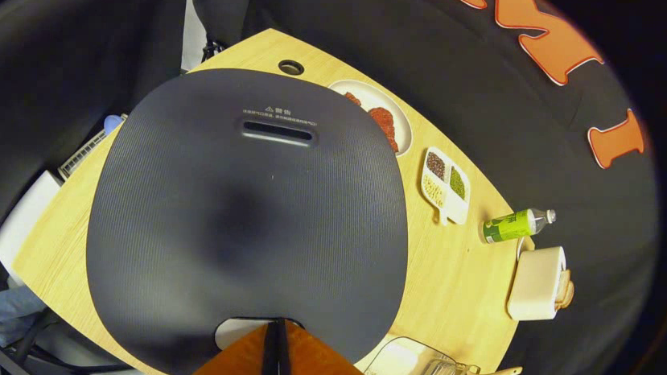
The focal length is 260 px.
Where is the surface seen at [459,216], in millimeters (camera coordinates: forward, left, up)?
(529, -289, -62)

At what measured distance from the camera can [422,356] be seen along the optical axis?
1.195ft

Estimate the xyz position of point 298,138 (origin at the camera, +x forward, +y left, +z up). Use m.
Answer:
(0.172, 0.022, 0.039)

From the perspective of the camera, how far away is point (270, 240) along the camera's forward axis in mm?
142

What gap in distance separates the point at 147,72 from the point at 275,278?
1.123m

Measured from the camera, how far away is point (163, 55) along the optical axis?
29.75 inches

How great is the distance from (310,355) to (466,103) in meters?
0.702

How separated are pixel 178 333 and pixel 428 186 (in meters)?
0.503

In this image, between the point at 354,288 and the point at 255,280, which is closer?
the point at 255,280

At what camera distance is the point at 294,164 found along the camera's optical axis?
6.50 inches

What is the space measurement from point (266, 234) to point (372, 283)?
0.081 m

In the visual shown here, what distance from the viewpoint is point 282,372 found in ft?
0.254

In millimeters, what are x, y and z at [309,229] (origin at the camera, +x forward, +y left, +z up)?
(155, 14, -29)

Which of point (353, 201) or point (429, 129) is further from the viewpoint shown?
point (429, 129)

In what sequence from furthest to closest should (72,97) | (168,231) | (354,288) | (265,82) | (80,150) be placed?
(80,150) > (72,97) > (265,82) > (354,288) > (168,231)

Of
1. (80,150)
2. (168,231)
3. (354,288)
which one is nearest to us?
(168,231)

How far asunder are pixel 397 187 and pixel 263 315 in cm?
14.0

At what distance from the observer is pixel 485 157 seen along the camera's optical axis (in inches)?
26.86

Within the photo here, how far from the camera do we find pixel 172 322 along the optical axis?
10.2 centimetres

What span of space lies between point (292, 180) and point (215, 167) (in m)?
0.049

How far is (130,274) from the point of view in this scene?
0.100 m

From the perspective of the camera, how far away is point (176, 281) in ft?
0.364
